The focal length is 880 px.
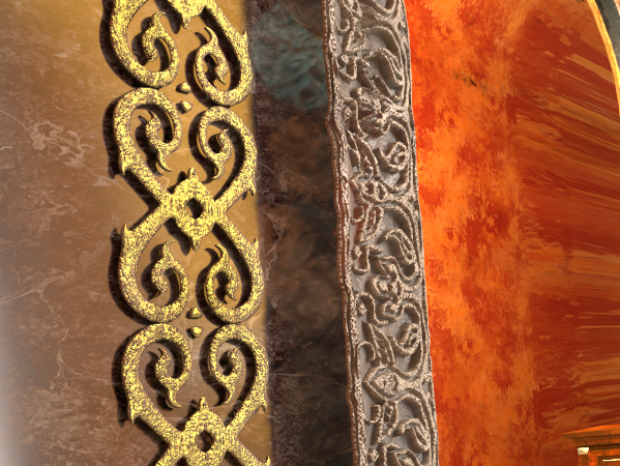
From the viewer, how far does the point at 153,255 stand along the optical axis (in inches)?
53.1

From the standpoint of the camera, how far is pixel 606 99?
9.63 m

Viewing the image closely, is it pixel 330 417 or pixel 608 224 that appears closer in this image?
pixel 330 417

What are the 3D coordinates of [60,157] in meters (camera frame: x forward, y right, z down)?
(1.28, -0.32, -0.10)

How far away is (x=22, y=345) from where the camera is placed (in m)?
1.20

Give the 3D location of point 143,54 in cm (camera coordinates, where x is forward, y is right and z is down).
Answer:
(141, -24, -26)

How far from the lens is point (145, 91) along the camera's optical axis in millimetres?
1378

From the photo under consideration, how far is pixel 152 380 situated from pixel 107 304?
0.12m

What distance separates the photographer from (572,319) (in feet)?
27.5

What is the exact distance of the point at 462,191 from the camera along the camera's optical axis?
744cm

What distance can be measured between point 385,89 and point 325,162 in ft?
0.55

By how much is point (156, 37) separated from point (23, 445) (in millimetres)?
607

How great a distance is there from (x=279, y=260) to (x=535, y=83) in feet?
24.9

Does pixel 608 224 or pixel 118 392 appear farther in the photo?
pixel 608 224

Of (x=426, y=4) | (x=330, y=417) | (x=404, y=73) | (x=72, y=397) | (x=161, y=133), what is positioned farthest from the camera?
(x=426, y=4)

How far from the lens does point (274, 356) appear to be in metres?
1.46

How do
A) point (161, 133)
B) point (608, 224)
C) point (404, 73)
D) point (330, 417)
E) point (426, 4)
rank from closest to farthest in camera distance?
1. point (161, 133)
2. point (330, 417)
3. point (404, 73)
4. point (426, 4)
5. point (608, 224)

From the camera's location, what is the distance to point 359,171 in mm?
1549

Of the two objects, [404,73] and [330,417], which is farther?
[404,73]

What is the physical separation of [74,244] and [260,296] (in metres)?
0.30

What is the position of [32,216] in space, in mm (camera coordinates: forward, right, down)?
(1239, -339, -17)

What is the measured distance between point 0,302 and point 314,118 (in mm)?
641

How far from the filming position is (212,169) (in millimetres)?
1451
